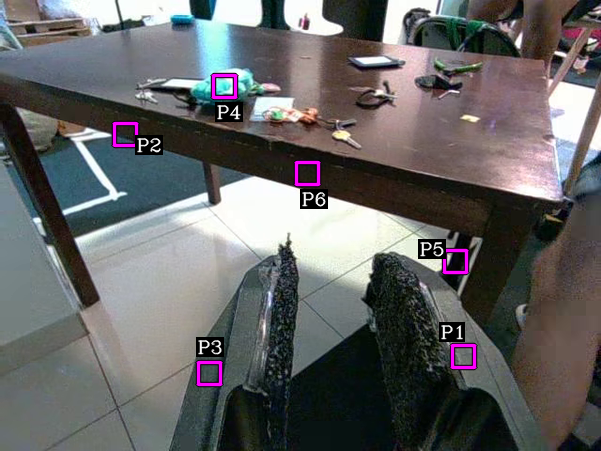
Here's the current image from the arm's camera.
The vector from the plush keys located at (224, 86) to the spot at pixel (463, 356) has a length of 0.511 metres.
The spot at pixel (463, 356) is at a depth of 0.067 metres.
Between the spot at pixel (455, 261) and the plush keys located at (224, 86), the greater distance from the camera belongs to the spot at pixel (455, 261).
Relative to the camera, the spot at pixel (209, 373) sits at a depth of 0.069 metres.
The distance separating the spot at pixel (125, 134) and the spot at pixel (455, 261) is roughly 0.910 metres.
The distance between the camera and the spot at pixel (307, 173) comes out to 0.459 metres.
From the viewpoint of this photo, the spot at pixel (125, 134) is 0.588 metres away.
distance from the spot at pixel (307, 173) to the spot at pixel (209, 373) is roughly 0.399 metres
